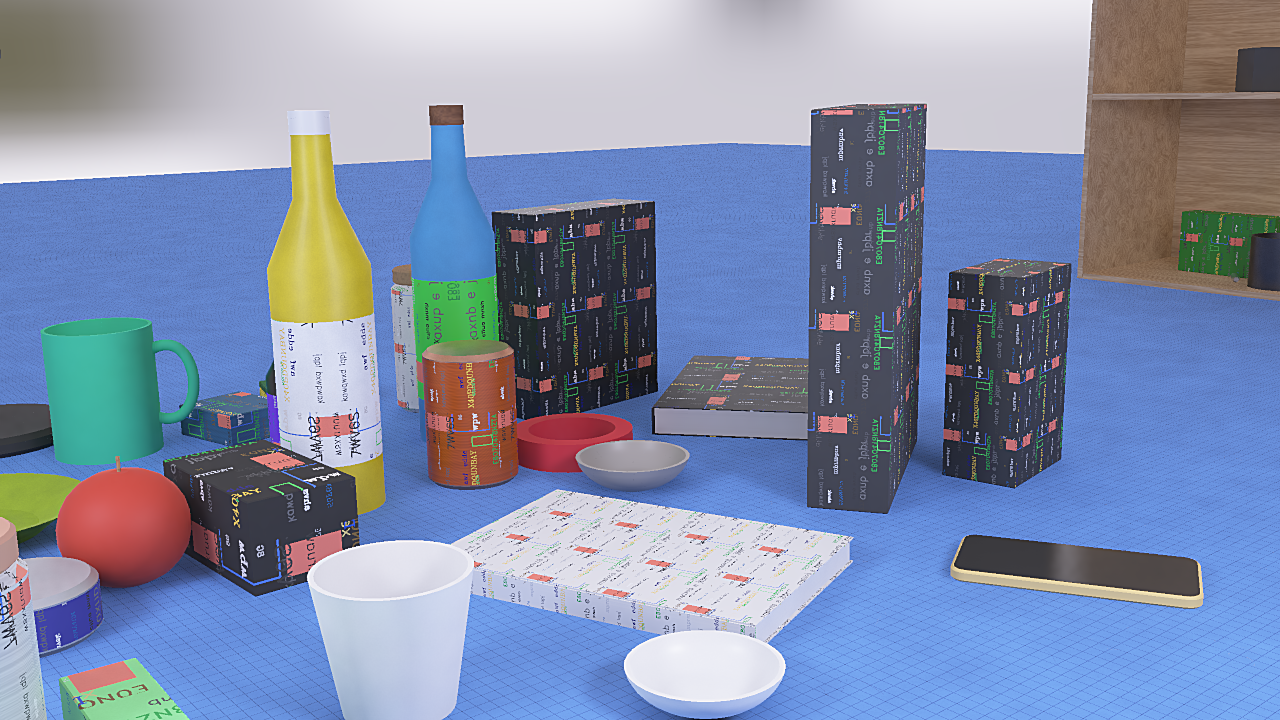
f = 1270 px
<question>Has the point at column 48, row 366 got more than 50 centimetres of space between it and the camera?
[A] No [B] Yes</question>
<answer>[B] Yes</answer>
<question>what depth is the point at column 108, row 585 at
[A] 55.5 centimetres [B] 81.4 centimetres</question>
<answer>[B] 81.4 centimetres</answer>
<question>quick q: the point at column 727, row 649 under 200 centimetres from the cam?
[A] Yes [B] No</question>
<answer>[A] Yes</answer>
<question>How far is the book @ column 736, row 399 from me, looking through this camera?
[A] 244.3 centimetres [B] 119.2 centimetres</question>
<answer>[B] 119.2 centimetres</answer>
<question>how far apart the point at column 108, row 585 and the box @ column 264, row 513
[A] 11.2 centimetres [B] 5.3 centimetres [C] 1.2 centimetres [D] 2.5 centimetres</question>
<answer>[A] 11.2 centimetres</answer>
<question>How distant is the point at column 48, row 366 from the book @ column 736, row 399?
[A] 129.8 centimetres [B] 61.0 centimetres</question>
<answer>[B] 61.0 centimetres</answer>
